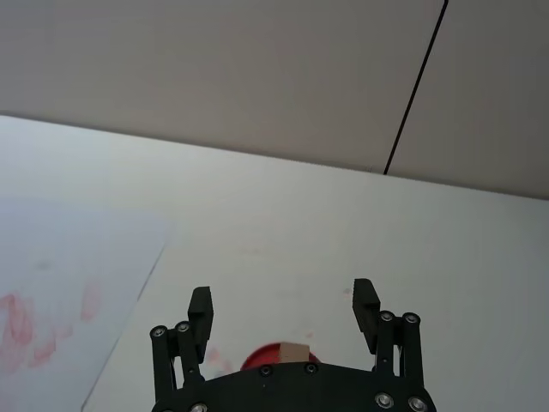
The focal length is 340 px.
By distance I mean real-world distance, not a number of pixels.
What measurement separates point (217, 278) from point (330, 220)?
0.490 ft

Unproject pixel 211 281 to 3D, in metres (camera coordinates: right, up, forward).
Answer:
(-0.059, -0.069, 0.307)

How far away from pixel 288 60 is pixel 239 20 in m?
0.075

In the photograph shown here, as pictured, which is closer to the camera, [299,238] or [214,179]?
[299,238]

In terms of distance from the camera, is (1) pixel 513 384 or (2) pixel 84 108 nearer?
(1) pixel 513 384

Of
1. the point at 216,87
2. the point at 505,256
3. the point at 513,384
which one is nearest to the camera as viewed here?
the point at 513,384

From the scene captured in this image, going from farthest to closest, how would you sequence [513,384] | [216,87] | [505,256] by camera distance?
[216,87] → [505,256] → [513,384]

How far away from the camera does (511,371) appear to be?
28.5cm

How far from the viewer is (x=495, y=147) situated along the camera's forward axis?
46.9cm

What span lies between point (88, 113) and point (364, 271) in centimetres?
43.8

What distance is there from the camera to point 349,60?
422 millimetres

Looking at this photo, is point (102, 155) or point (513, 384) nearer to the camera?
point (513, 384)

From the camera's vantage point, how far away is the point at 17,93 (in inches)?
18.72

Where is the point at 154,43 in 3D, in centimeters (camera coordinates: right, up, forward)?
(-15.5, 20.8, 42.6)

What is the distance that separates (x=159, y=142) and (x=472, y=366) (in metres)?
0.437

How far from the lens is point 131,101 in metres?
0.471

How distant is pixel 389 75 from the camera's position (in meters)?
0.429

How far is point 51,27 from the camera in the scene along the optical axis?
16.73 inches

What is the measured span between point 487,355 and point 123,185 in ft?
1.318

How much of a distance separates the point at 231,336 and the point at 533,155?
482 mm

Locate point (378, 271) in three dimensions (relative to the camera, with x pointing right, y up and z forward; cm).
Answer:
(10.4, -6.6, 34.1)

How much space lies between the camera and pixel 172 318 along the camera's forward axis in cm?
27.6

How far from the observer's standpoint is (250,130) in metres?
0.484
